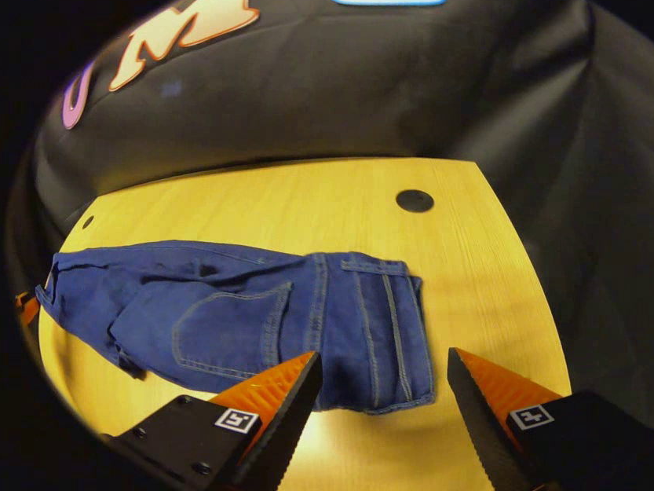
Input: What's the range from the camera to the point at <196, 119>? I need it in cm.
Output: 31.4
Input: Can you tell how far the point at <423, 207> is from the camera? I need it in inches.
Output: 12.1
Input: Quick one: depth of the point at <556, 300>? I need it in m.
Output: 0.360
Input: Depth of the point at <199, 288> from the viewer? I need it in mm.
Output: 250
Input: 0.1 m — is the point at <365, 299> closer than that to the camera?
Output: No.
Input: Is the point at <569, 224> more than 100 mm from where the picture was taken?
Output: Yes.
